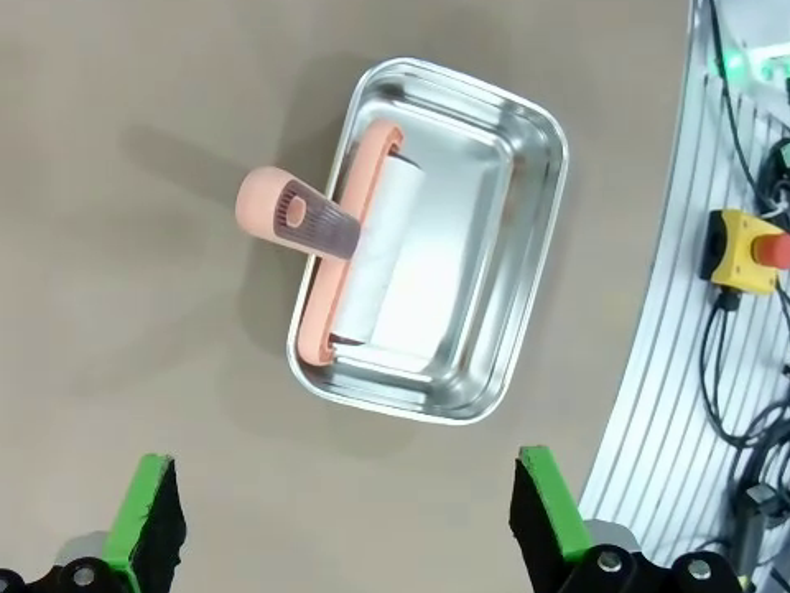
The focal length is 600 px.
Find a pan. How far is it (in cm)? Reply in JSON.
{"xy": [471, 193], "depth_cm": 36.6}
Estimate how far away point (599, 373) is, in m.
0.397
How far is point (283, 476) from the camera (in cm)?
36.7
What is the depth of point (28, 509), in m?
0.342
